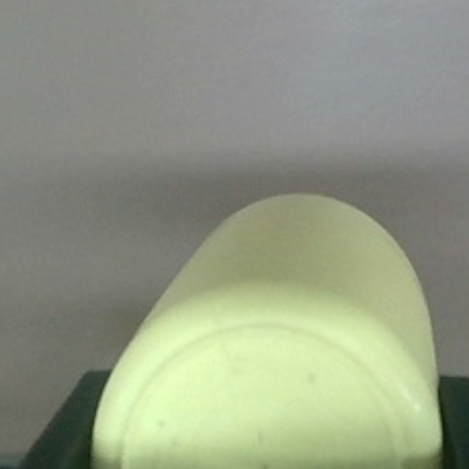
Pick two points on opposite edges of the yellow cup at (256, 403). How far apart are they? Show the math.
Actual size ~ 5.4 cm
Endpoints: (101, 403), (435, 403)
Size in the image = 435 - 101 = 334 px
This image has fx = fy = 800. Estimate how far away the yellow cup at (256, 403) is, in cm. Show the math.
Depth = focal length * actual size / size in the image = 800 * 5.4 / 334 = 12.9 cm
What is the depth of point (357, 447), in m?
0.122
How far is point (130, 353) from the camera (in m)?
0.128
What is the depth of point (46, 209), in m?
0.392
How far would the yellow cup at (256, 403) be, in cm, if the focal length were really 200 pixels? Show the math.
Depth = focal length * actual size / size in the image = 200 * 5.4 / 334 = 3.2 cm
